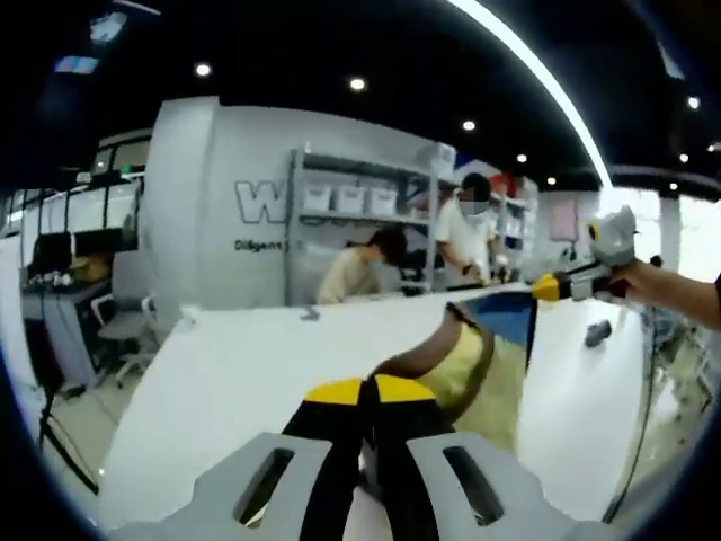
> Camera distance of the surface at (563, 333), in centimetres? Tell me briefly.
The surface at (563, 333) sits 46.1 centimetres from the camera.
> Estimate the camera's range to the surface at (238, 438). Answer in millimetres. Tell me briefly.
The surface at (238, 438) sits 139 millimetres from the camera.
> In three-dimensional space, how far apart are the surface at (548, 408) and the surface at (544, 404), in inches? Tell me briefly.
The real-world distance between the surface at (548, 408) and the surface at (544, 404) is approximately 0.4 inches.
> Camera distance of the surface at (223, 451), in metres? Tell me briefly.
From the viewpoint of this photo, the surface at (223, 451) is 0.122 metres away.
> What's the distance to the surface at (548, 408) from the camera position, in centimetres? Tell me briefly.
In this image, the depth of the surface at (548, 408) is roughly 22.9 centimetres.
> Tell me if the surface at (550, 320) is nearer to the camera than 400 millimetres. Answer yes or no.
no
